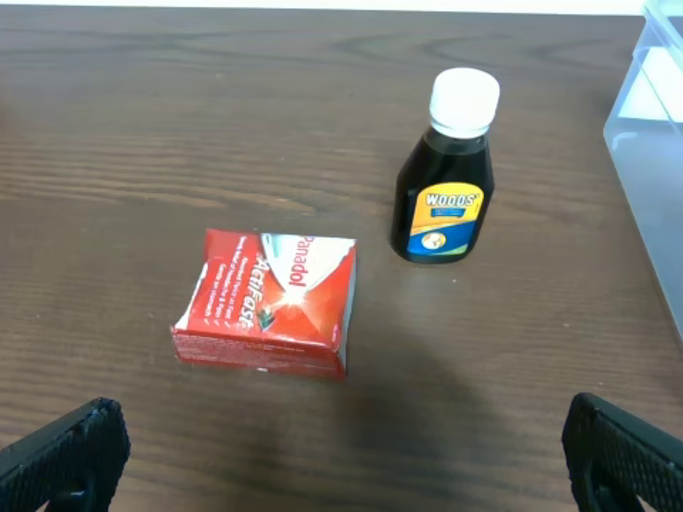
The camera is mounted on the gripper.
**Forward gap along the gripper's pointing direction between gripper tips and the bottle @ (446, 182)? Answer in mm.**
about 158mm

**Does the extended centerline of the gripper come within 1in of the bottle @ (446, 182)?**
no

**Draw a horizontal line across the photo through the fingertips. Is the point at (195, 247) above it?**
yes

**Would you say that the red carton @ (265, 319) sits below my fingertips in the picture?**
no

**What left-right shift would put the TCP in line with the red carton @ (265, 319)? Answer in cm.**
left 3.2cm

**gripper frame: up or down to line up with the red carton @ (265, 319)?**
down

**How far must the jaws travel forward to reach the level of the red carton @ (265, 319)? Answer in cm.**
about 11.4cm

